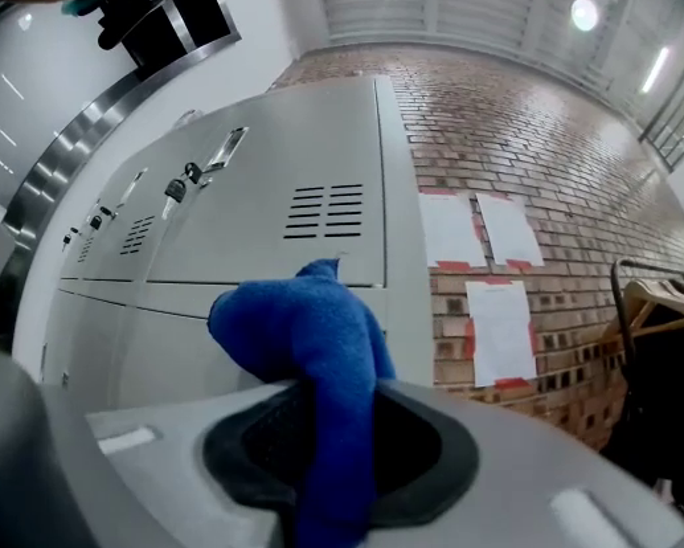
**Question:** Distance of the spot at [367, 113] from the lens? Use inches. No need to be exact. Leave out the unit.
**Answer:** 9

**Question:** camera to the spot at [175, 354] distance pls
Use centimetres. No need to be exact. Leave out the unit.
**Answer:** 14

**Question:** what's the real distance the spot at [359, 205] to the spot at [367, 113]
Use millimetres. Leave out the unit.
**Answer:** 170

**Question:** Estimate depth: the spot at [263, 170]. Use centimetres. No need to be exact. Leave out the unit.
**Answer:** 21

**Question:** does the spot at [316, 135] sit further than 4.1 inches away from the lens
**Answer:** yes

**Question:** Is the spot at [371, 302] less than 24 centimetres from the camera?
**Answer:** yes

